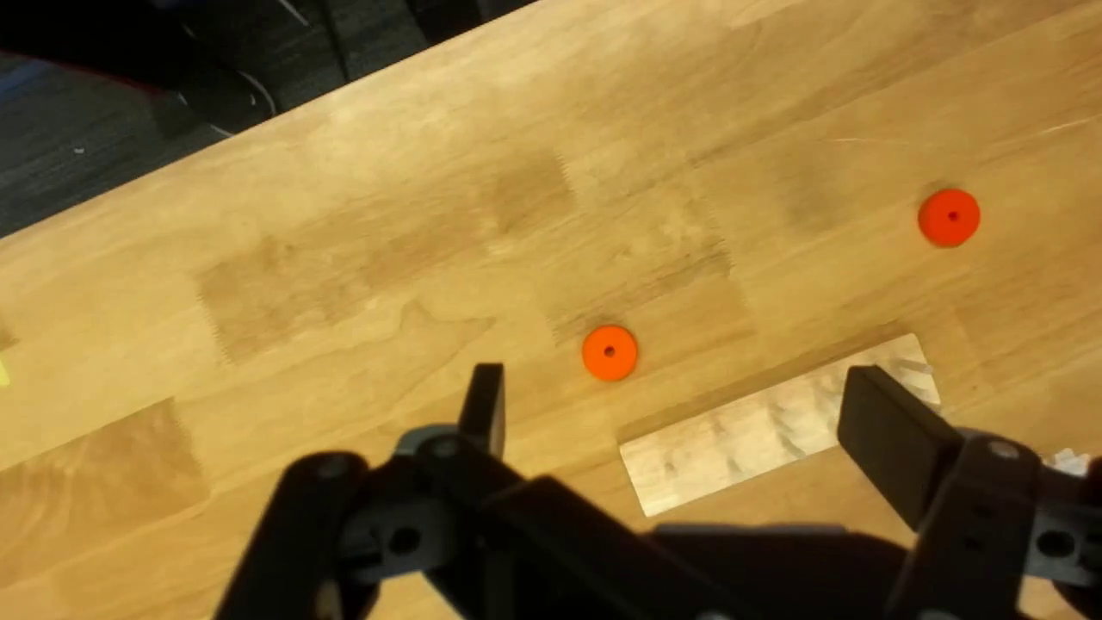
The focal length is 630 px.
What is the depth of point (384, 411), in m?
0.444
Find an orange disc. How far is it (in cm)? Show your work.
Pixel: (609, 351)
Edges: (609, 325), (609, 381)
Size in the image = 381 - 325 = 56 px
Physical size ≈ 3.9 cm
Distance = focal length × physical size / size in the image = 630 × 3.9 / 56 = 43.9 cm
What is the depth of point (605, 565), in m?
0.080
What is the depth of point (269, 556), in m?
0.087
